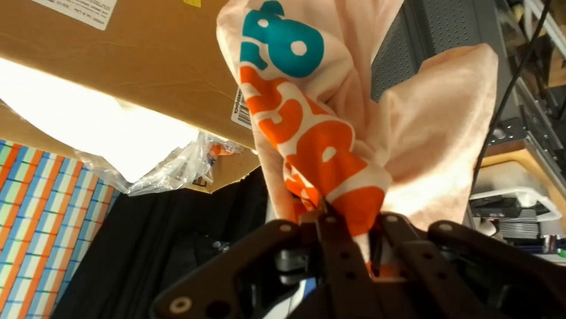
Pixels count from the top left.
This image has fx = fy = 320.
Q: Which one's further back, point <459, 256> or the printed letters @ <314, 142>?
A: printed letters @ <314, 142>
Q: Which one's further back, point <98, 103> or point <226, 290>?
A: point <98, 103>
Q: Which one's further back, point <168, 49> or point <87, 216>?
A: point <87, 216>
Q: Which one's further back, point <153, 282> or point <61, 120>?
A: point <153, 282>
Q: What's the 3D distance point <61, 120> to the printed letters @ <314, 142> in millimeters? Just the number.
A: 454
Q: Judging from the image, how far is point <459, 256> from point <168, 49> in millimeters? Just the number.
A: 401
